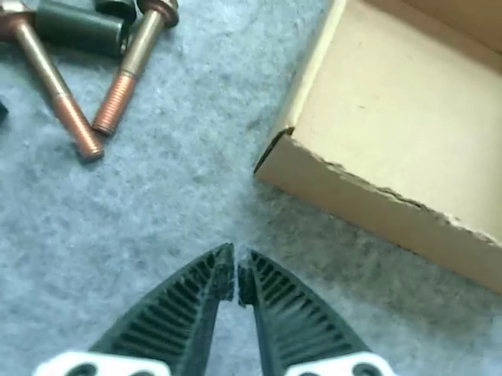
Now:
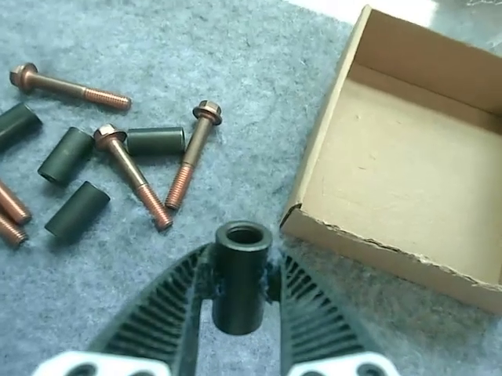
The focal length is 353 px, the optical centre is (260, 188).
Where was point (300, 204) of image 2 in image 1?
[291, 128]
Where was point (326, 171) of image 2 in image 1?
[319, 107]
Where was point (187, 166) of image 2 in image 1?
[127, 75]
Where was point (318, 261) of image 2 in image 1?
[301, 219]
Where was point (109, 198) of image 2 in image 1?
[7, 111]
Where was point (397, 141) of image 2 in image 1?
[406, 80]
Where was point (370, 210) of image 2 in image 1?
[370, 161]
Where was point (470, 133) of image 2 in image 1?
[488, 81]
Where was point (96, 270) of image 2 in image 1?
out of view
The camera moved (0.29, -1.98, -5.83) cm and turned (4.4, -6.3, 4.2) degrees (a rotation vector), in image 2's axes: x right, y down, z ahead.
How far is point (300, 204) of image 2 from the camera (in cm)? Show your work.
Match in image 1: (291, 128)
Lens distortion: small
Corrected for the turn = (291, 128) rotated by (-4.4, 6.3, -4.2) degrees = (327, 151)
Parallax in y = 151 - 204 = -53 px
Pixels from centre = 151 - 188 = -37 px
Depth = (focal length × move down - pixels from centre × move ahead) / parallax = (353 × (-1.98) - (-37) × (-5.83)) / (-53) = (-698.94 - 215.71) / (-53) = -914.65 / (-53) = 17.3 cm
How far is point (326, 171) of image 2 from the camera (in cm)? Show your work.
Match in image 1: (319, 107)
Lens distortion: small
Corrected for the turn = (319, 107) rotated by (-4.4, 6.3, -4.2) degrees = (353, 128)
Parallax in y = 128 - 171 = -43 px
Pixels from centre = 128 - 188 = -60 px
Depth = (focal length × move down - pixels from centre × move ahead) / parallax = (353 × (-1.98) - (-60) × (-5.83)) / (-43) = (-698.94 - 349.8) / (-43) = -1048.74 / (-43) = 24.4 cm
